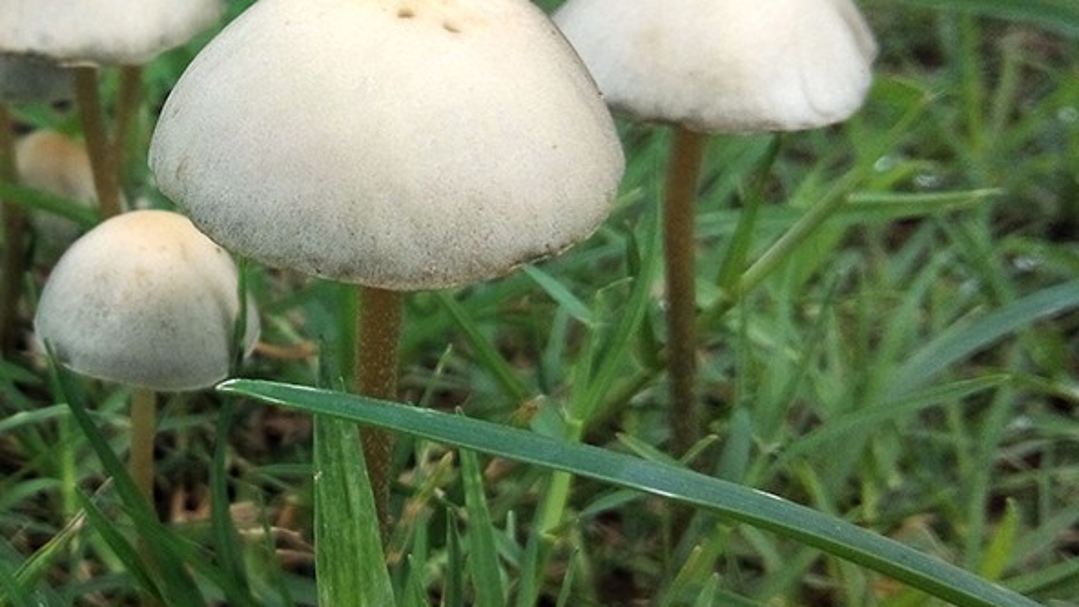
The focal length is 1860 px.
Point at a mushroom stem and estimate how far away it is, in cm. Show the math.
Location: (680, 285)
Endpoints: (680, 124), (680, 452)
Size in pixels = 452 - 124 = 328 px
Physical size ~ 2.7 cm
Depth = focal length * physical size / size in pixels = 1860 * 2.7 / 328 = 15.3 cm
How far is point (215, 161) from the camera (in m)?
0.120
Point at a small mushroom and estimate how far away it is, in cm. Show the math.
Location: (390, 144)
Endpoints: (155, 133), (620, 150)
Size in pixels = sqrt((620 - 155)**2 + (150 - 133)**2) = 465 px
Physical size ~ 3.0 cm
Depth = focal length * physical size / size in pixels = 1860 * 3.0 / 465 = 12.0 cm
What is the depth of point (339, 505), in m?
0.124
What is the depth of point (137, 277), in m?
0.143
